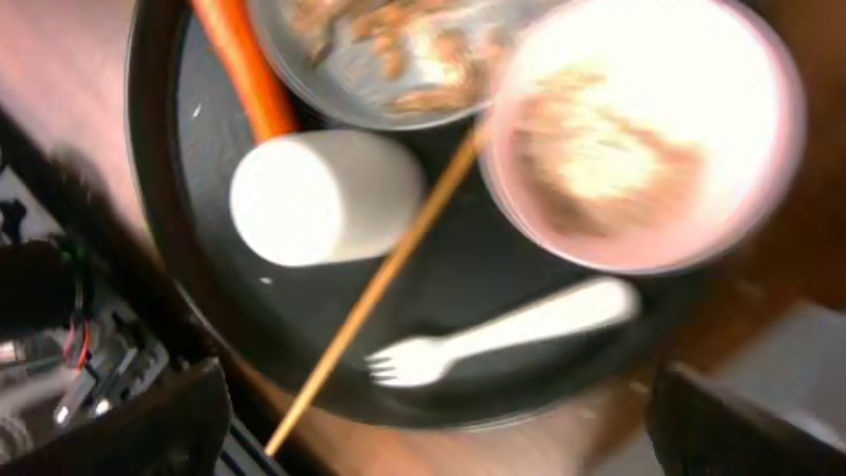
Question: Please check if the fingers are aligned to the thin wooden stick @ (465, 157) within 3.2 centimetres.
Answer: Yes

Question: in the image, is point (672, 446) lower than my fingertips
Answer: Yes.

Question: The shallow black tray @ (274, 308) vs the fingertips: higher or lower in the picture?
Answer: The shallow black tray @ (274, 308) is higher in the picture.

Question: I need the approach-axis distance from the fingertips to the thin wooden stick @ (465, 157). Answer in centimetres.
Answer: The thin wooden stick @ (465, 157): 19.0 centimetres.

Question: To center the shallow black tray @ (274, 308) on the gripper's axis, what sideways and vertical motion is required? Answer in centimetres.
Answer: It's 11.2 centimetres to the left and 11.8 centimetres down in the gripper's frame.

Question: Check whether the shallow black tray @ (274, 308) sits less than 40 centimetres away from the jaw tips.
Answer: Yes

